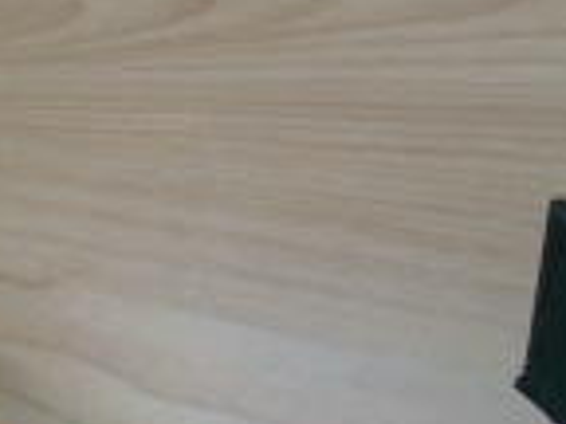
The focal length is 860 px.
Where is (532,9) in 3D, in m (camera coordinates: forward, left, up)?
(0.200, -0.055, 0.046)

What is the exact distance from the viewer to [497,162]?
179 millimetres

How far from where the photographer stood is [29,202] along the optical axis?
221mm

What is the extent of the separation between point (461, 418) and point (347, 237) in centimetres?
4.5

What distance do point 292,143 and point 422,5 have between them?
0.048 m

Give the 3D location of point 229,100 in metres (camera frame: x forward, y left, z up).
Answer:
(0.218, 0.014, 0.029)

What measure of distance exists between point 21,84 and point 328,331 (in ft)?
0.451

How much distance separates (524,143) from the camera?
0.180 m

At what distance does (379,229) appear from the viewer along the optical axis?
7.05 inches

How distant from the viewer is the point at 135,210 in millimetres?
206

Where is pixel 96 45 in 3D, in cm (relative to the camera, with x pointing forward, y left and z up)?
(25.2, 5.6, 5.0)

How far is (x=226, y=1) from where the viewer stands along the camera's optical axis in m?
0.242

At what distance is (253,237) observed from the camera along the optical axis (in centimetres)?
18.9

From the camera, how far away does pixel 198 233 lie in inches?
7.66

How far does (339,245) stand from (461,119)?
1.51 inches

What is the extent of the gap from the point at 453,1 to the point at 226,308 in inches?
3.66

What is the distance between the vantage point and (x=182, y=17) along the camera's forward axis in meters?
0.244

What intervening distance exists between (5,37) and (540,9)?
166 millimetres
